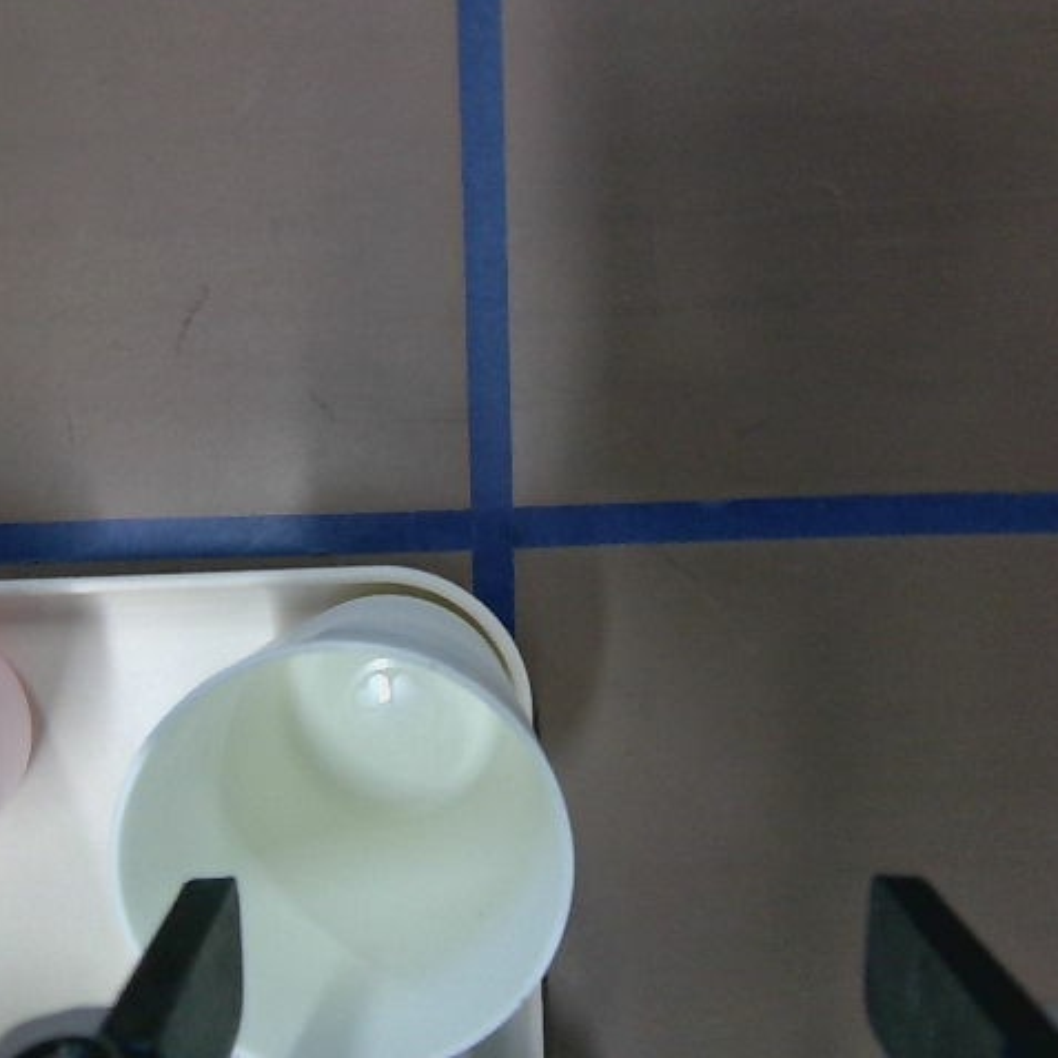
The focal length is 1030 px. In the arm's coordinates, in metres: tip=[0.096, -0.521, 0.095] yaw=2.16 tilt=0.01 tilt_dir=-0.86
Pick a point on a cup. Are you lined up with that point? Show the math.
Cup: pixel (358, 770)
Going straight down, the gripper lands at: (560, 865)
Error right in the image: about -0.045 m
Error up in the image: about -0.012 m (measured parallel to the ground, though from here the point appears above the landing spot)
Image right, in the arm's axes = (cos(yaw), sin(yaw)) = (cos(2.16), sin(2.16)) = (-0.556, 0.831)
Image up, in the arm's axes = (-sin(yaw), cos(yaw)) = (-0.831, -0.556)
Move = error right * image right + error up * image up = -0.045 * (-0.556, 0.831) + (-0.012) * (-0.831, -0.556) = (0.035, -0.031) m
Target = tip + move = (0.096, -0.521) + (0.035, -0.031) = (0.131, -0.552) m
Length of the move = sqrt(0.035^2 + (-0.031)^2) = 0.047 m
Lined up (within 0.02 m)? 0.047 >= 0.02, so no
